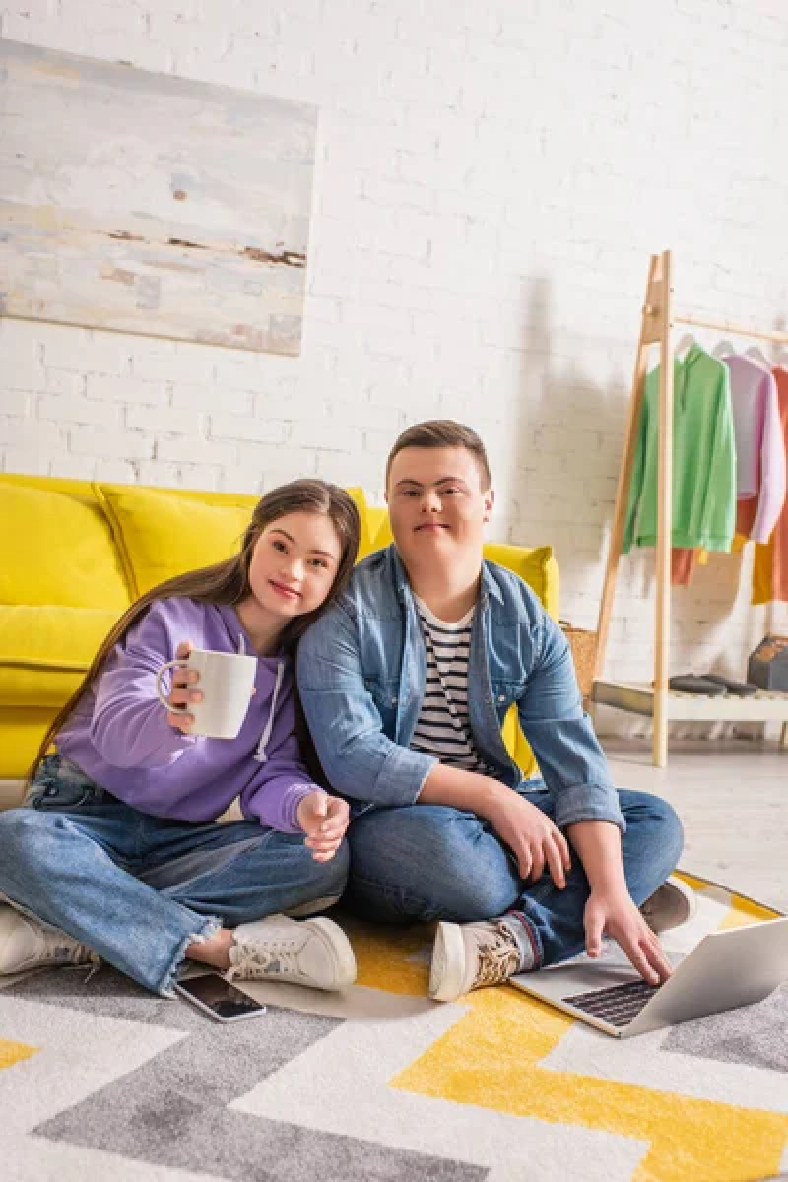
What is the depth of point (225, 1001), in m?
1.382
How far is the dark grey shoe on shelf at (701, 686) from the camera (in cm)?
387.1
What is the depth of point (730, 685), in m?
3.941
